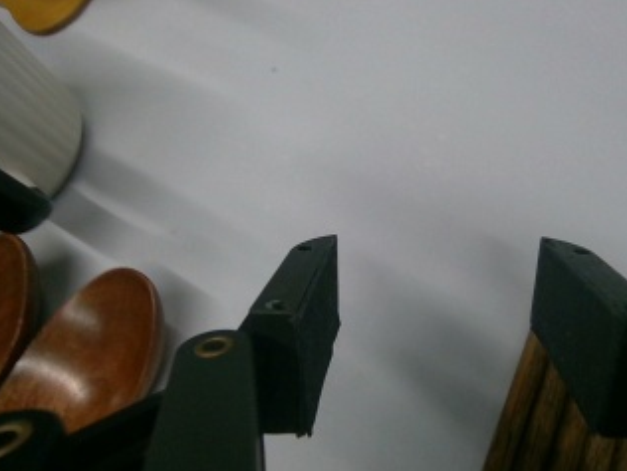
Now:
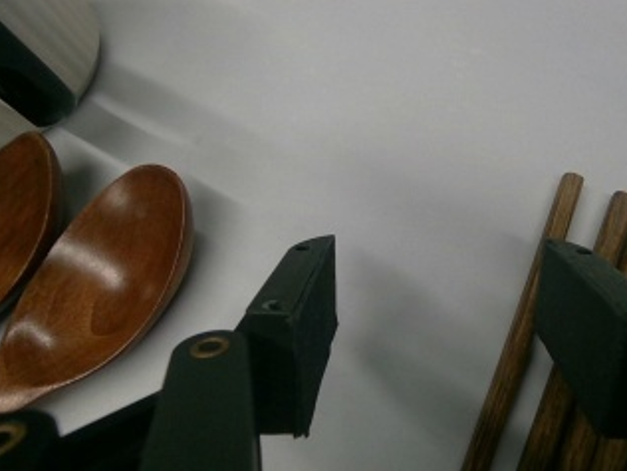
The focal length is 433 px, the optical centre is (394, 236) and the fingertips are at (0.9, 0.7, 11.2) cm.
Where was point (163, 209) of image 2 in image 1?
[134, 310]
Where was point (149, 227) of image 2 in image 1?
[122, 327]
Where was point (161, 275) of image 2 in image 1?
[132, 377]
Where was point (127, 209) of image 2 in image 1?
[100, 310]
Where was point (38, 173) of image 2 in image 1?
[15, 274]
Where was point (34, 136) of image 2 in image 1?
[12, 237]
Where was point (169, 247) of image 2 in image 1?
[141, 346]
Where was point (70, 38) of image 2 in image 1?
[49, 133]
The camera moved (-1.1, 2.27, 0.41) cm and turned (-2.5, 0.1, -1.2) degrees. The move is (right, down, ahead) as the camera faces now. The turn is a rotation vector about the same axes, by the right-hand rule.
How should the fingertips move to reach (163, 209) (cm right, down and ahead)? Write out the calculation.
Match in image 1: (134, 310)
Lens distortion: small
Corrected for the turn = (134, 310) rotated by (2.5, -0.1, 1.2) degrees = (133, 285)
Shift in y = 285 - 209 = 76 px
Pixels from centre = 285 - 236 = 49 px
Depth = (focal length * move down - pixels from centre * move ahead) / shift = (433 * 2.27 - 49 * 0.41) / 76 = (982.91 - 20.09) / 76 = 962.82 / 76 = 12.7 cm
Right of the camera = (x - centre x) * depth / focal length = (163 - 394) * 12.7 / 433 = -6.8 cm
Down from the camera = (y - centre y) * depth / focal length = (209 - 236) * 12.7 / 433 = -0.8 cm
Offset = (right, down, depth) - fingertips = (-6.8, -0.8, 12.7) - (0.9, 0.7, 11.2) = (-7.7, -1.5, 1.5) cm
Between the fingers? no
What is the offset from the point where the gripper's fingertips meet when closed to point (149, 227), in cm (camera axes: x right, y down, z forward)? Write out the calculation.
Match in image 1: (122, 327)
Lens distortion: small
Corrected for the turn = (122, 327) rotated by (2.5, -0.1, 1.2) degrees = (121, 302)
Shift in y = 302 - 227 = 75 px
Pixels from centre = 302 - 236 = 66 px
Depth = (focal length * move down - pixels from centre * move ahead) / shift = (433 * 2.27 - 66 * 0.41) / 75 = (982.91 - 27.06) / 75 = 955.85 / 75 = 12.7 cm
Right of the camera = (x - centre x) * depth / focal length = (149 - 394) * 12.7 / 433 = -7.2 cm
Down from the camera = (y - centre y) * depth / focal length = (227 - 236) * 12.7 / 433 = -0.3 cm
Offset = (right, down, depth) - fingertips = (-7.2, -0.3, 12.7) - (0.9, 0.7, 11.2) = (-8.1, -1.0, 1.5) cm
Between the fingers? no
